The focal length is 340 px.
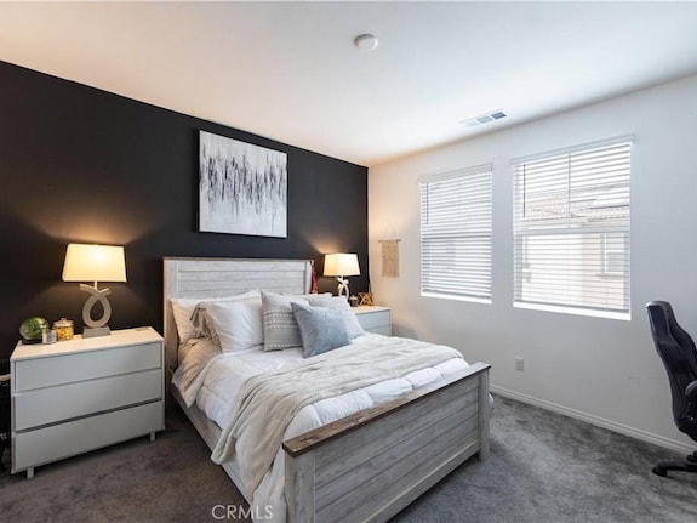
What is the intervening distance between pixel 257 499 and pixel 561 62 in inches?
121

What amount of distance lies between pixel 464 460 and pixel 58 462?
8.48ft

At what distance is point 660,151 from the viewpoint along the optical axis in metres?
2.60

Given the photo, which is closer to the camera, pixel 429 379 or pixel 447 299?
pixel 429 379

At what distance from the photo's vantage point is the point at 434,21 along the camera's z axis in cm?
191

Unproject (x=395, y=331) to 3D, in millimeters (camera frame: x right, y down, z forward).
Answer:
(607, 909, 4460)

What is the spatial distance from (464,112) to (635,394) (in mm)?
2636

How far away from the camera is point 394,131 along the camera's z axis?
3.50 m

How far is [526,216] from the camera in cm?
334

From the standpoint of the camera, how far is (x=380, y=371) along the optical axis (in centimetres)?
205

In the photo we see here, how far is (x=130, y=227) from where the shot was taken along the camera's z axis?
2.83 metres

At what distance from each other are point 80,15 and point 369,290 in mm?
3842

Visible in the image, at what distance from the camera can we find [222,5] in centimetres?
178

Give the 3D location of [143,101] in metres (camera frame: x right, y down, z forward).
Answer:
(-1.73, -1.35, 2.85)

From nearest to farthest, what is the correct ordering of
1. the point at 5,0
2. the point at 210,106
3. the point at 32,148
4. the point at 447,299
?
the point at 5,0
the point at 32,148
the point at 210,106
the point at 447,299

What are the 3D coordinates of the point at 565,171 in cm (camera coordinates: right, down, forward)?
(192, -80, 311)

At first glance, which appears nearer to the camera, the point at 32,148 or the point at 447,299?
the point at 32,148

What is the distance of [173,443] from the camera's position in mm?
2410

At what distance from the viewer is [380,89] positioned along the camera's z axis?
2.64 m

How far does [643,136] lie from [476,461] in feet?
8.81

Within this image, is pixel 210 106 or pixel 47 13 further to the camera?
pixel 210 106

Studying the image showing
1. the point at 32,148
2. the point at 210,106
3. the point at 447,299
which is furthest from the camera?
the point at 447,299

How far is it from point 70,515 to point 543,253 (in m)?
3.84
